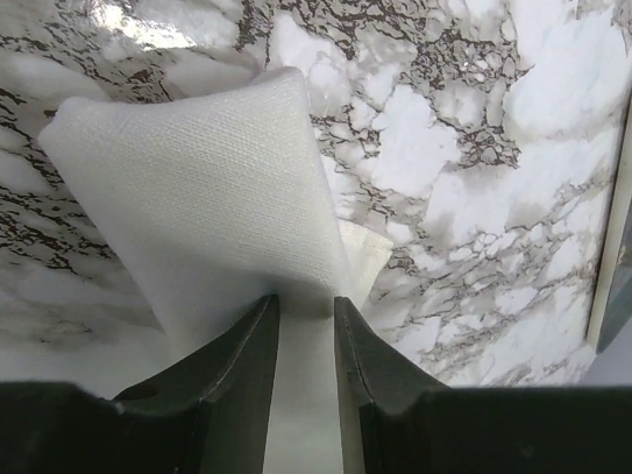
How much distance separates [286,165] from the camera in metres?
0.133

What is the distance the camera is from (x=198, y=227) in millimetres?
128

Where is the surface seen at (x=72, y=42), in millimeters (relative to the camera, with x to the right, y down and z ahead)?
(-56, -45, 106)

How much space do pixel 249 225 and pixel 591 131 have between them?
28.6 cm

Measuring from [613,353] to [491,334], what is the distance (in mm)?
481

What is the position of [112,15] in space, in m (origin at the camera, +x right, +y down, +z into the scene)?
(-0.048, -0.052, 0.108)

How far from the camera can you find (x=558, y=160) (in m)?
0.296

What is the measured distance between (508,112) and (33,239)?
0.713ft

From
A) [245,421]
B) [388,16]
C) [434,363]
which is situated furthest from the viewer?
[434,363]

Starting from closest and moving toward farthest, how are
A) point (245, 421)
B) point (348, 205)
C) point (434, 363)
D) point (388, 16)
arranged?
1. point (245, 421)
2. point (388, 16)
3. point (348, 205)
4. point (434, 363)

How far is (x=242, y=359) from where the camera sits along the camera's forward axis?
0.305ft

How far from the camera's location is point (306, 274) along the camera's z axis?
0.490ft

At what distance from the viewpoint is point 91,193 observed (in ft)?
0.388

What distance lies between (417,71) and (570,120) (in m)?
0.160

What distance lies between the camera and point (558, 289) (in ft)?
1.362

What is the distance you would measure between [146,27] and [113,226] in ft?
0.170

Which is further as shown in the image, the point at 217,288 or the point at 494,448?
the point at 217,288

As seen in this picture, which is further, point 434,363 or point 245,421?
point 434,363

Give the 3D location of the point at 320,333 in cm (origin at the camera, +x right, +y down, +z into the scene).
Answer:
(0.2, 3.6, 17.0)

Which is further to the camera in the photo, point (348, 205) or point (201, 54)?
point (348, 205)

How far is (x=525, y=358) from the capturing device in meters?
0.444

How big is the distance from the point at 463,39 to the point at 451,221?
93 millimetres

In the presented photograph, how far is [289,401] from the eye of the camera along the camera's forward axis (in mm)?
193
